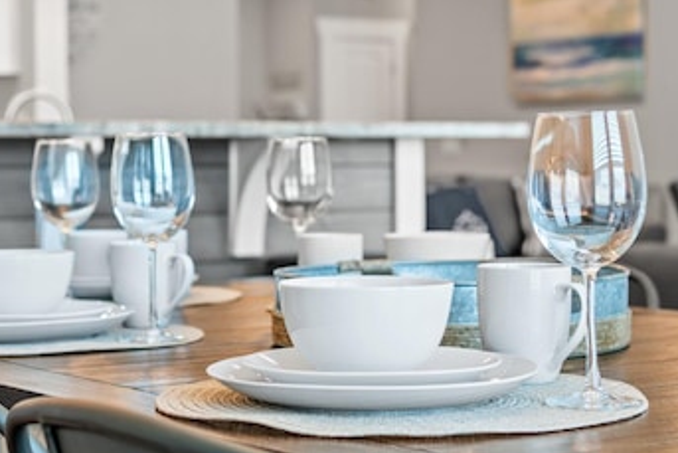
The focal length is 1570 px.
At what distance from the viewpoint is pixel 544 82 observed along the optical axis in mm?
9598

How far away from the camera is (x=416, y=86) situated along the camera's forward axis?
421 inches

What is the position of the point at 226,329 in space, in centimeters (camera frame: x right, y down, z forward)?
(-14, 13, 195)

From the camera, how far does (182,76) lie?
835 centimetres

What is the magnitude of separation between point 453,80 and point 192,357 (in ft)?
29.2

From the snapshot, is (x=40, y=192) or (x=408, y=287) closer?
(x=408, y=287)

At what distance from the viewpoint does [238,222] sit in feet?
14.0

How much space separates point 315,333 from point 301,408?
0.20 feet

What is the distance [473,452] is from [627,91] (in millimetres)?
8206

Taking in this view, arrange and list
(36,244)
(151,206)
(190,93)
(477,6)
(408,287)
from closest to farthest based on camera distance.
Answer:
(408,287) < (151,206) < (36,244) < (190,93) < (477,6)

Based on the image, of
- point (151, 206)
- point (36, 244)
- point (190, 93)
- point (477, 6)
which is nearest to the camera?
point (151, 206)

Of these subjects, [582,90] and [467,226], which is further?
[582,90]

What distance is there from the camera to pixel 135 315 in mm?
1927

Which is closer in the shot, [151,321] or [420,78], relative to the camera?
[151,321]

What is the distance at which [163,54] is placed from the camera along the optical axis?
830 cm

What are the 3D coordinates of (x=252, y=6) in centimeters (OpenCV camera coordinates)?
(-66, -166, 1177)

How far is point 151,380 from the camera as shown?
4.80 ft

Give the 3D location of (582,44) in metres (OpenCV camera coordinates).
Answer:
(1.45, -1.08, 9.37)

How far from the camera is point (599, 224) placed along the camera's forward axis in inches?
47.6

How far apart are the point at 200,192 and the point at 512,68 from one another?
5.87 metres

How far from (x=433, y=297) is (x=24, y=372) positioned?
485mm

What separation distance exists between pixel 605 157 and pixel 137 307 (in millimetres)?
873

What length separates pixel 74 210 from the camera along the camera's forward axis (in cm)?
212
